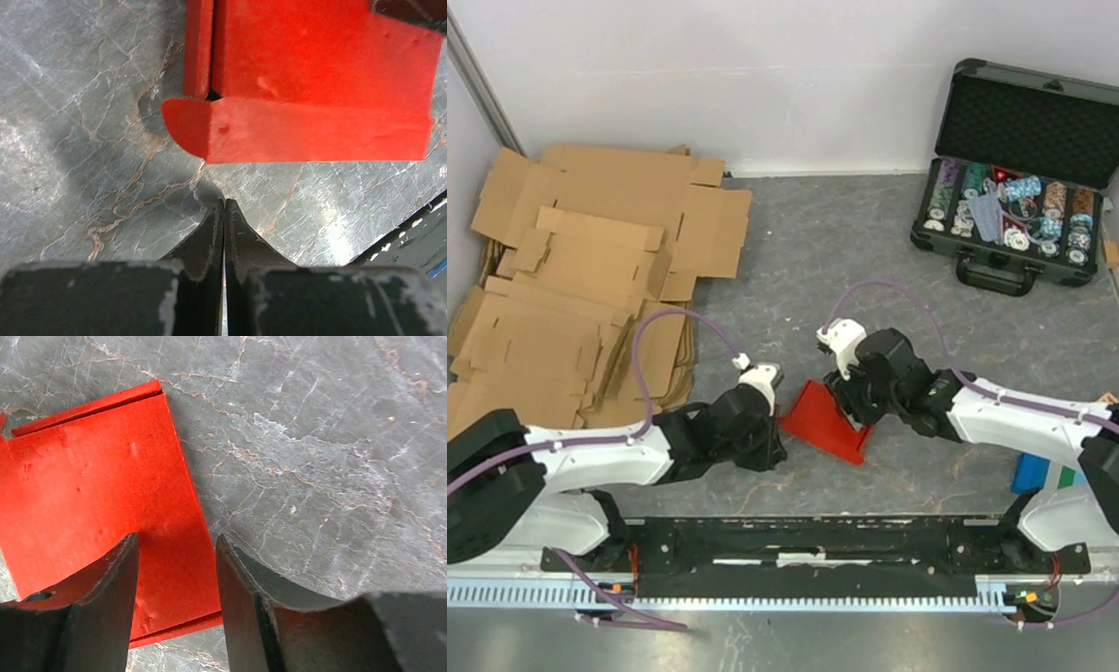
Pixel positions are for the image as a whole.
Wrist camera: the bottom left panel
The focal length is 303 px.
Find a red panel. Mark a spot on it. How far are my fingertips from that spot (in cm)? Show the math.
Where the fingertips would meet: pixel (176, 539), depth ≈ 15.0 cm
Red panel: pixel (81, 490), depth ≈ 14.9 cm
Ahead = object depth − fingertip depth = 14.9 − 15.0 = -0.1 cm
Right of the fingertips ≈ -4.7 cm
Down from the fingertips ≈ -2.4 cm
Total distance = √(ahead² + right² + down²) = √((-0.1)² + (-4.7)² + (-2.4)²) = 5.3 cm
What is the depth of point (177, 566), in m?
0.157
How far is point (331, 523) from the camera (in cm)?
17.8
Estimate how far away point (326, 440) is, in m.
0.172
